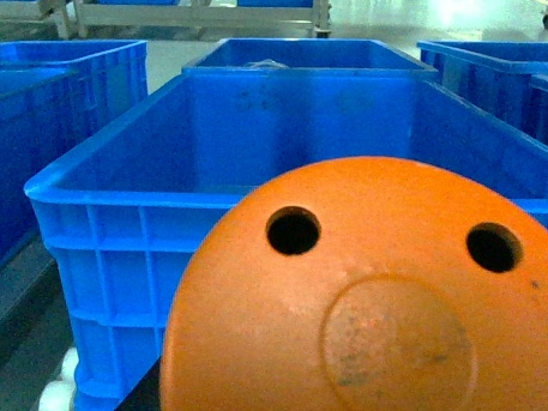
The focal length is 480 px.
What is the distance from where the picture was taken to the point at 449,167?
497 millimetres

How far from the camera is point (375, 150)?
0.653 meters

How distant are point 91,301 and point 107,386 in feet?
0.201

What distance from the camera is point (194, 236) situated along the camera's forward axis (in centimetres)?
24.8

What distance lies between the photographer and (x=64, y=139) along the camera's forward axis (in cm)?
62.3

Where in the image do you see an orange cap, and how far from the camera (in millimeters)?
(402, 338), 64 millimeters

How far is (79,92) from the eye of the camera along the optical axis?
70.8cm

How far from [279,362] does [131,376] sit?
0.258 meters

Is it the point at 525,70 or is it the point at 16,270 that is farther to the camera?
the point at 525,70

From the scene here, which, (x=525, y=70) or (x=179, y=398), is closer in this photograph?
(x=179, y=398)

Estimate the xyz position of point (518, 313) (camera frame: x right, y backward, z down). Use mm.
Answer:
(33, -66, 15)

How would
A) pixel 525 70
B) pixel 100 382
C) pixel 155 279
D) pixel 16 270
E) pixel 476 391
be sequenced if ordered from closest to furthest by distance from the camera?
1. pixel 476 391
2. pixel 155 279
3. pixel 100 382
4. pixel 16 270
5. pixel 525 70

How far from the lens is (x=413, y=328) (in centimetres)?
6.5

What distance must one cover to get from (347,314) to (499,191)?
359 mm

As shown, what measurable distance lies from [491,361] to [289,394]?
0.027m

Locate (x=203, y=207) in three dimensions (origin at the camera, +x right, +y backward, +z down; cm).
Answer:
(-3.5, -24.0, 0.1)

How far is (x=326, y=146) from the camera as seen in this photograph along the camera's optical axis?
651 millimetres

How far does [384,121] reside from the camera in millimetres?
636
